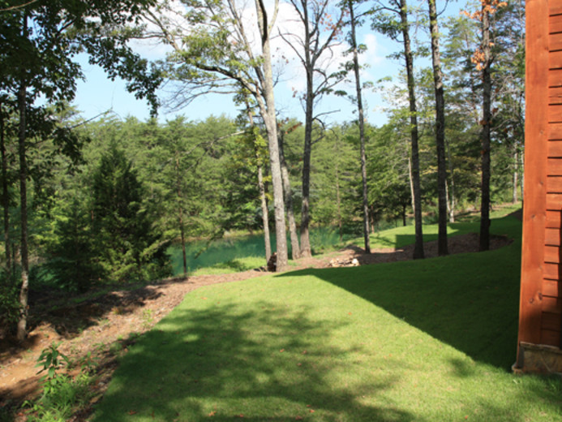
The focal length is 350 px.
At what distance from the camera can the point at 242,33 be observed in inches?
577

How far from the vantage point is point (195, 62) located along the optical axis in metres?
12.5

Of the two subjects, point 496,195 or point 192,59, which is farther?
point 496,195

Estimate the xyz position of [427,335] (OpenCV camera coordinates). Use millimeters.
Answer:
(2354, 1996, 5514)

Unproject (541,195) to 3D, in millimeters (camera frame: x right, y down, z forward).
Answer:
(2878, -175, 3762)

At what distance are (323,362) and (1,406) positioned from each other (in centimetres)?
476

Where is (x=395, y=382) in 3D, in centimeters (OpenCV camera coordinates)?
(145, 218, 439)

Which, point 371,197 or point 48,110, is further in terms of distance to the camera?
point 371,197

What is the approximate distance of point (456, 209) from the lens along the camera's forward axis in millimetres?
36916

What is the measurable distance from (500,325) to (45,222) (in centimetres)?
2172

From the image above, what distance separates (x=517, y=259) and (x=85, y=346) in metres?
10.3

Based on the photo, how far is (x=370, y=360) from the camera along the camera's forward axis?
500 centimetres

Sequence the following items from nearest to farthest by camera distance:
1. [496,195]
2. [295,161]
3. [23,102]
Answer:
1. [23,102]
2. [496,195]
3. [295,161]

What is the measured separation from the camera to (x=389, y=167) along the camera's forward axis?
97.0 ft

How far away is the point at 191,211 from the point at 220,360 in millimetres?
20825

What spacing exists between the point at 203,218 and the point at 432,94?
1979 cm

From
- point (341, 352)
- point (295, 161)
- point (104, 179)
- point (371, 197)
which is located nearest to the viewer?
point (341, 352)

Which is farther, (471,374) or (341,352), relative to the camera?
(341,352)

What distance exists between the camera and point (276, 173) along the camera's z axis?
1295 centimetres

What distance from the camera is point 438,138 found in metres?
11.4

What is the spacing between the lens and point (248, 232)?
136ft

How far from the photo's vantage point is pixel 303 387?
14.8 feet

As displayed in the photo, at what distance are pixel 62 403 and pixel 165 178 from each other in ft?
64.3
